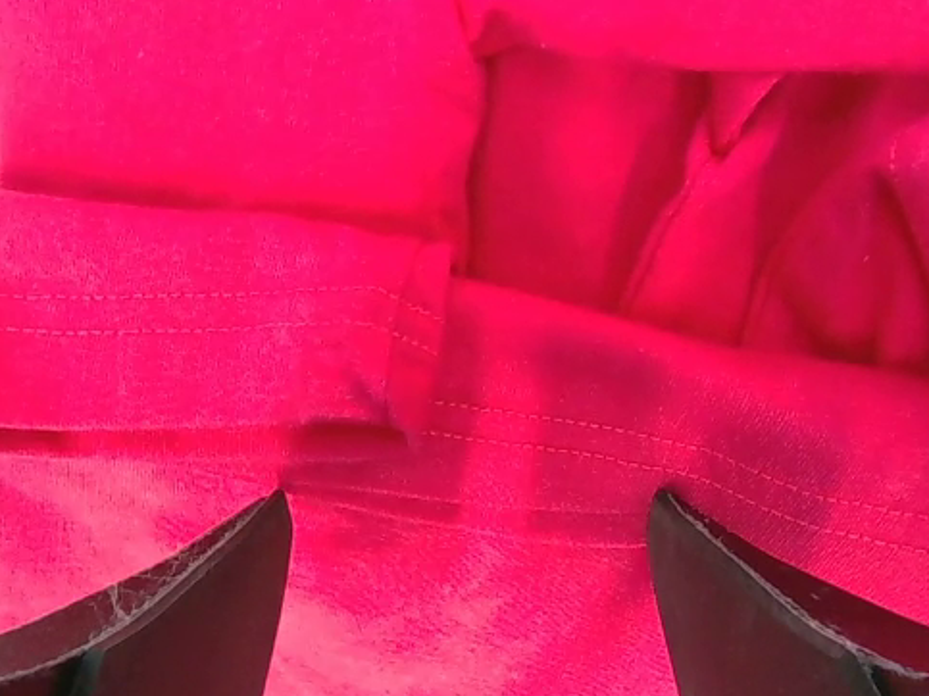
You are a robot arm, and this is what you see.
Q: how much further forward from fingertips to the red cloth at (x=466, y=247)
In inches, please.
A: 1.2 inches from the fingertips.
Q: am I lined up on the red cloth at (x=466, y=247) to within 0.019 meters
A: no
